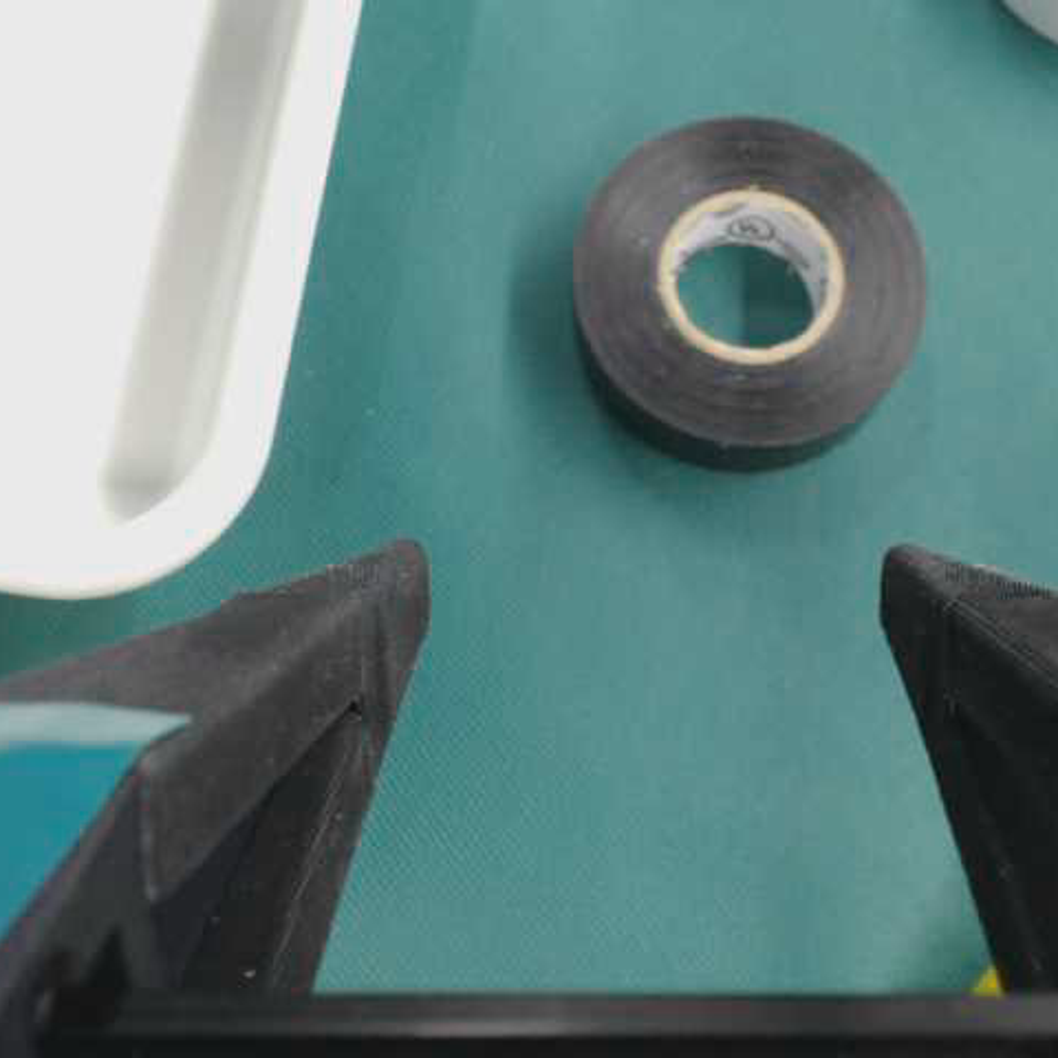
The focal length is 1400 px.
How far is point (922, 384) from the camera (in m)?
0.291
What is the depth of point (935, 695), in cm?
15.3
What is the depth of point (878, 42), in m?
0.311
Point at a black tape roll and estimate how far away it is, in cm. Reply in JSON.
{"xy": [748, 181], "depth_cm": 28.1}
